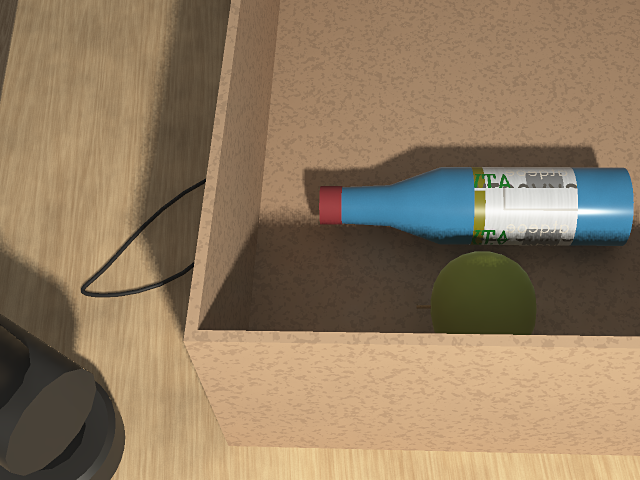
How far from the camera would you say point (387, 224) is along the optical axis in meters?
0.658

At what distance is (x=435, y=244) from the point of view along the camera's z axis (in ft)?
2.222

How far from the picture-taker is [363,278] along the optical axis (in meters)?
0.664

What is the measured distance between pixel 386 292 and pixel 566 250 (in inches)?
5.75

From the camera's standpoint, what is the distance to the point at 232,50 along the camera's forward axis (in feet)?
1.875

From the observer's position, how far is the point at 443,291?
581 mm

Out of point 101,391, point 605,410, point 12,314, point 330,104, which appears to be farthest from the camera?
point 330,104

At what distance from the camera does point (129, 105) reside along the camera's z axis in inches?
30.60

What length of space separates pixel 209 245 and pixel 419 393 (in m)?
0.151

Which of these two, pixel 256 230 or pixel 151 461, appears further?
pixel 256 230

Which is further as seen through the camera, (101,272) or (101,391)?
(101,272)

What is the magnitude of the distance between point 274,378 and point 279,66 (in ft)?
1.250

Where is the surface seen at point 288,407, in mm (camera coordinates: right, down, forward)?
(-20, 105, 533)

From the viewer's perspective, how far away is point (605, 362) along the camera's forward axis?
1.501ft

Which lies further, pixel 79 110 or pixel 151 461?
pixel 79 110

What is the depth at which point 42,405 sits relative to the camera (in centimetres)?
48.4

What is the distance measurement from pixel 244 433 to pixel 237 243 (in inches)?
5.10

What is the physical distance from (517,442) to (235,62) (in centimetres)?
31.8

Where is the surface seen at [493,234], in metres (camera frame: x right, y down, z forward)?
(0.130, -0.004, 0.638)

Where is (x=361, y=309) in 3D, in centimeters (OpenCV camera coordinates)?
(3.2, 5.3, 65.0)

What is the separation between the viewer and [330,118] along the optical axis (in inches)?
29.63

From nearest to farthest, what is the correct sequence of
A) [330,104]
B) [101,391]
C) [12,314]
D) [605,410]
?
[605,410] → [101,391] → [12,314] → [330,104]

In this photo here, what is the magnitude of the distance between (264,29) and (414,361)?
0.368m
